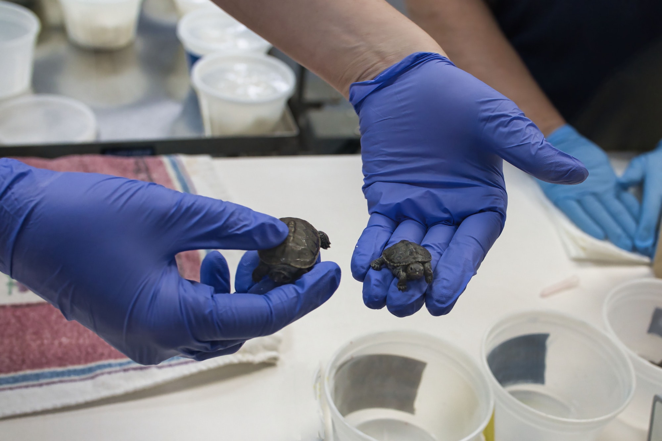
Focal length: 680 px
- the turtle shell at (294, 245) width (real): 37 mm
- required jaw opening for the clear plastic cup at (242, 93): 109 mm
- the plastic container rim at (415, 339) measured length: 110 mm
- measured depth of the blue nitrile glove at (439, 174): 463 mm
